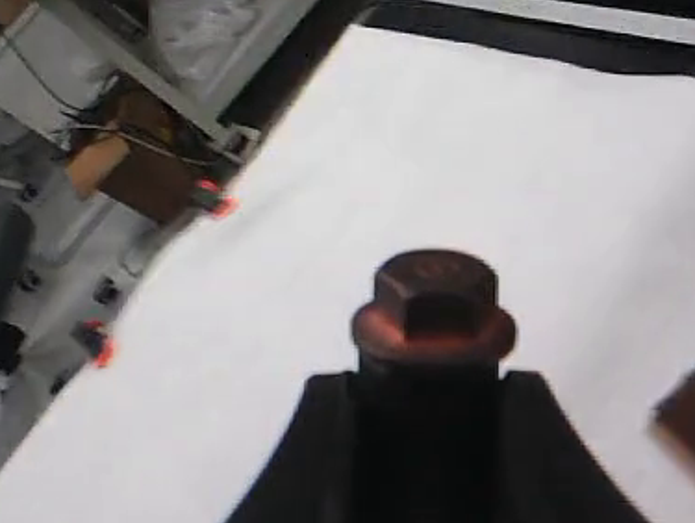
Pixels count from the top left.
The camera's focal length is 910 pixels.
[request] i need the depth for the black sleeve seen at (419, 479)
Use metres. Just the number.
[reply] 0.10
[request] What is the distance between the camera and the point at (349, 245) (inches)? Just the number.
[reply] 21
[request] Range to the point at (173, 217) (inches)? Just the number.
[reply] 102
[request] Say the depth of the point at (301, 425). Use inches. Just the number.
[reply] 4
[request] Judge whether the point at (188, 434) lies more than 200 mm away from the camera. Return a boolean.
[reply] true
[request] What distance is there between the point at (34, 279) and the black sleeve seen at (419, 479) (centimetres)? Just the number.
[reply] 313
